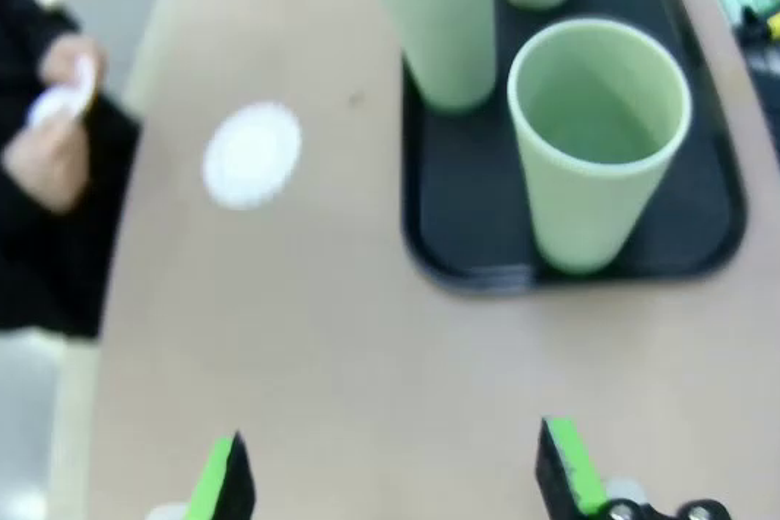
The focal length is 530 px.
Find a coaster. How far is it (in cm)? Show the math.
Location: (250, 155)
Opposite edges: (219, 204), (284, 106)
Apparent size = sqrt((284 - 219)^2 + (204 - 106)^2) = 118 px
Actual size: about 11.0 cm
Distance from the camera = focal length * actual size / apparent size = 530 * 11.0 / 118 = 49.4 cm
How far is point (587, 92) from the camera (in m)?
0.27
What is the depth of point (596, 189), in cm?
22.0
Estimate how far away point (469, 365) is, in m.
0.36
